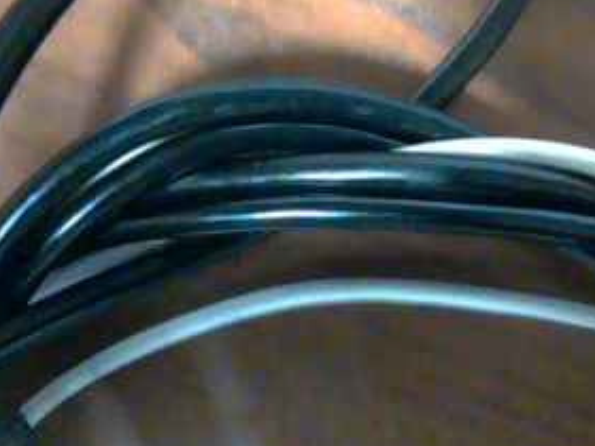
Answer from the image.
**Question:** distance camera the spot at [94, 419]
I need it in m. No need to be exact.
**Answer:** 0.10 meters

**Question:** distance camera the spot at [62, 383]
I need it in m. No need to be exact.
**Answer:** 0.10 meters

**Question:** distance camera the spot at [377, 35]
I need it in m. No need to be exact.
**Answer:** 0.09 meters

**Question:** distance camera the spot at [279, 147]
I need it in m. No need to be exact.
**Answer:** 0.09 meters

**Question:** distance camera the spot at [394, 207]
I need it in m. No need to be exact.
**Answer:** 0.08 meters

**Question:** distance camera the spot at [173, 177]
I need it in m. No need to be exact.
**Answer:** 0.09 meters

